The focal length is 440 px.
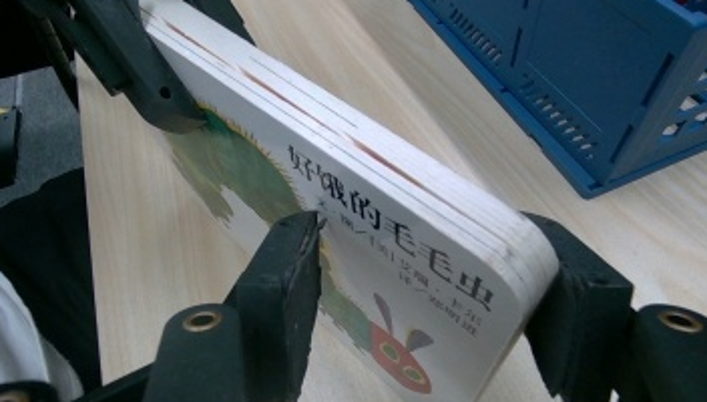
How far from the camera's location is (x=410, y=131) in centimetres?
25.8

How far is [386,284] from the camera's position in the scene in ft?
0.34

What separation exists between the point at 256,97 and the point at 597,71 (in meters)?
0.16

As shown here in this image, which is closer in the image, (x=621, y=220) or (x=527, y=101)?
(x=621, y=220)

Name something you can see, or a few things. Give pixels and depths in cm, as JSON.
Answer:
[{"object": "book", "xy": [380, 224], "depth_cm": 8.7}]

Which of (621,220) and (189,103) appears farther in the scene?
(621,220)

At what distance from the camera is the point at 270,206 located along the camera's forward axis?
0.15 m

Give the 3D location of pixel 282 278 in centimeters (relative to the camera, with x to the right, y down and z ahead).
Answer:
(-1.2, 1.3, 7.2)

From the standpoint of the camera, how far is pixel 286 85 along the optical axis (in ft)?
0.32

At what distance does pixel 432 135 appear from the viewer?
254 millimetres

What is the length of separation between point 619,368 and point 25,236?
0.35m

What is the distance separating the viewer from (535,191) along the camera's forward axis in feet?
0.73

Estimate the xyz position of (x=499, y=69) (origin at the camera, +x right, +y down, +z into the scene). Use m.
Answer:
(0.088, -0.080, 0.263)

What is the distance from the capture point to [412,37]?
31.3cm

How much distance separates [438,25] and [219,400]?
307 millimetres

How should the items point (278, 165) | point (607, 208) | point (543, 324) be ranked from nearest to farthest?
1. point (543, 324)
2. point (278, 165)
3. point (607, 208)

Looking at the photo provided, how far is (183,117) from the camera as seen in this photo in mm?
141

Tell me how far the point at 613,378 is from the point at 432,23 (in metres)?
0.29
